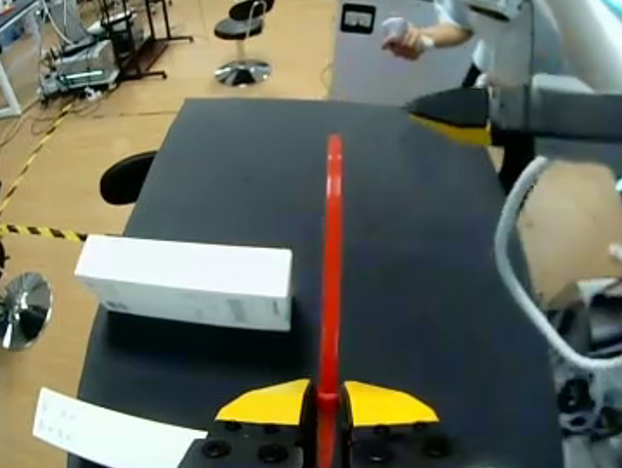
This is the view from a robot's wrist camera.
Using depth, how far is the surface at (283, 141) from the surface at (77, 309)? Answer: It's about 1.201 m.
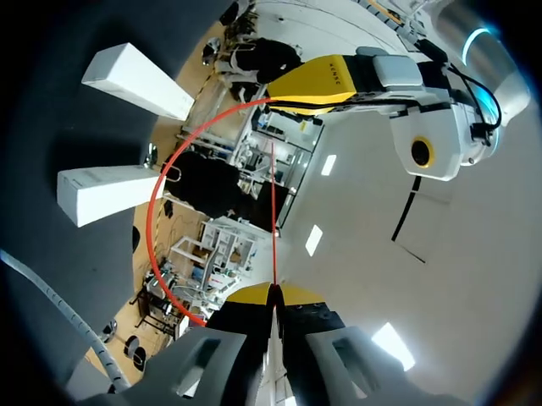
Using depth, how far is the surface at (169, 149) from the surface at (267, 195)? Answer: It's about 1.316 m.
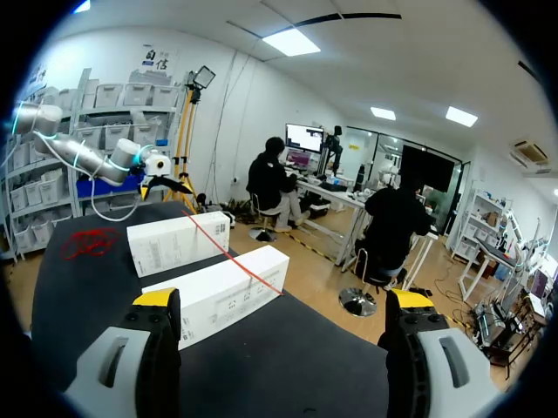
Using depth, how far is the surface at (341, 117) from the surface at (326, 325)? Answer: It's about 6.115 m.
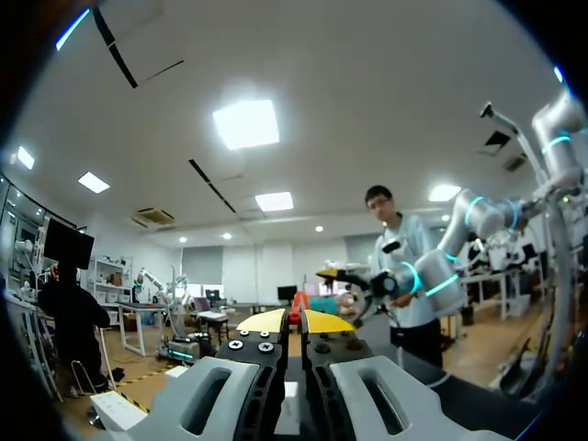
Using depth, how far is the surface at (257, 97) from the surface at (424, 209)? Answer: It's about 4.608 m.
